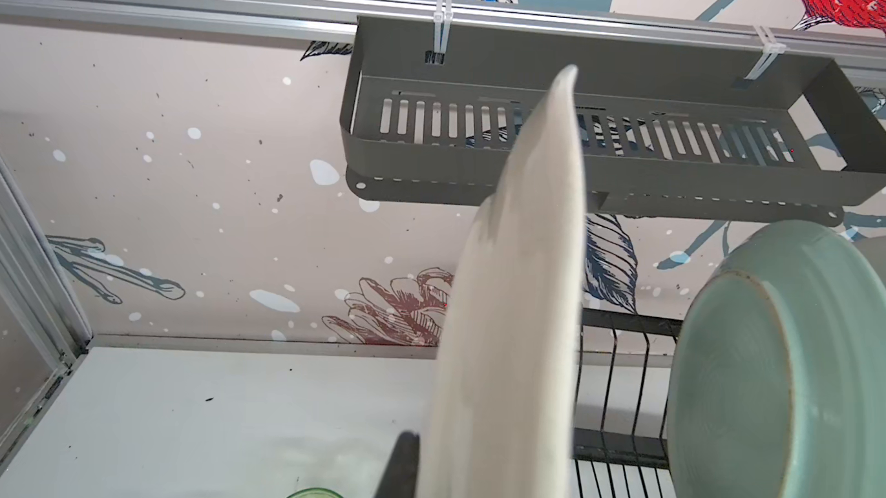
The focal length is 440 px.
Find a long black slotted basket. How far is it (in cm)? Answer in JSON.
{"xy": [665, 96], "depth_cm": 40.2}
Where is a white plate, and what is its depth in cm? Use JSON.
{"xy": [497, 438], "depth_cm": 5.5}
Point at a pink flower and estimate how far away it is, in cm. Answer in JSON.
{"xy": [394, 317], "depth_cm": 60.8}
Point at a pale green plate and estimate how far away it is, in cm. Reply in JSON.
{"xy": [795, 395], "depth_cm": 17.8}
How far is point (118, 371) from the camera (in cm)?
53.9
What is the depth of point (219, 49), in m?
0.413
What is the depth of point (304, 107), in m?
0.447
